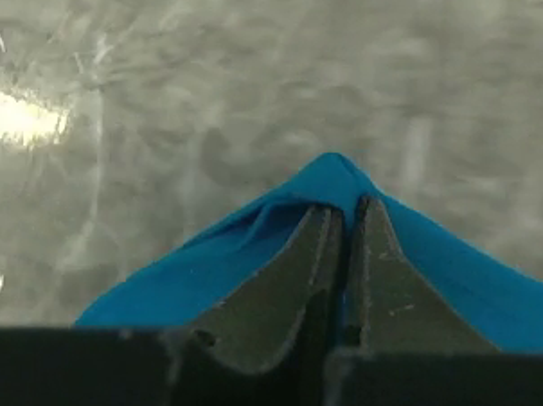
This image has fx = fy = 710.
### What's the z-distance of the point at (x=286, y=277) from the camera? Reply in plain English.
Looks like 10.0 centimeters.

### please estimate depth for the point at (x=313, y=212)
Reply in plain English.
Somewhere near 13.4 centimeters.

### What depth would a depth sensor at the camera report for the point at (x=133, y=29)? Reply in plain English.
26.4 centimeters from the camera.

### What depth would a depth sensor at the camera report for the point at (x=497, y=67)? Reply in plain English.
The camera is 30.0 centimeters from the point at (x=497, y=67).

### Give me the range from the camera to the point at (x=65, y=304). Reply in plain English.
Looks like 26.5 centimeters.

